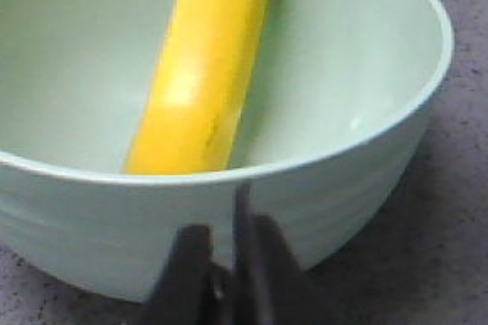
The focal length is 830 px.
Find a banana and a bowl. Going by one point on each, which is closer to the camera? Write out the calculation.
Banana: at (202, 76), depth ≈ 33.0 cm
Bowl: at (26, 61), depth ≈ 36.9 cm
Compare the depths: 33.0 < 36.9
Closer: banana
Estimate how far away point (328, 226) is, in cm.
26.1
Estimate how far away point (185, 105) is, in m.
0.324
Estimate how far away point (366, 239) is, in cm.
34.5
